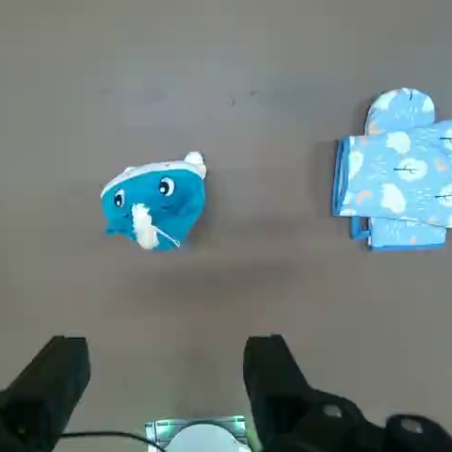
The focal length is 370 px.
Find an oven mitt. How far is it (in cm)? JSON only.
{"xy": [411, 169], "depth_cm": 56.8}
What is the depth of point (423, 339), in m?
0.674
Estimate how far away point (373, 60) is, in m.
0.571
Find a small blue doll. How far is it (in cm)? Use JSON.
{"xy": [154, 203], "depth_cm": 43.7}
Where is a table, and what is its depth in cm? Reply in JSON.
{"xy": [2, 113], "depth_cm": 59.4}
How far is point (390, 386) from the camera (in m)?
0.696
